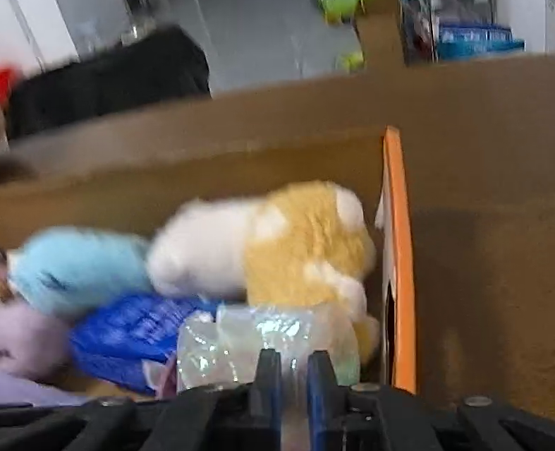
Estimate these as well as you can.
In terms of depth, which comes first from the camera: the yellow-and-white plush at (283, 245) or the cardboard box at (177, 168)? yellow-and-white plush
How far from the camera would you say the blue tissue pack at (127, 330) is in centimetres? 24.2
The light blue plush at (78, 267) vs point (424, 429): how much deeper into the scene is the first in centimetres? 18.7
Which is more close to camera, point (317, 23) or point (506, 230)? point (506, 230)
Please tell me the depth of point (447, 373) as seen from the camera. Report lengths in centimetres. 22.4
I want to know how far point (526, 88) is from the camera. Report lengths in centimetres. 38.4
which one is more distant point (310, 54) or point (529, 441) point (310, 54)
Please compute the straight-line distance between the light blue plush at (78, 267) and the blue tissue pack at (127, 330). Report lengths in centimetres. 5.1
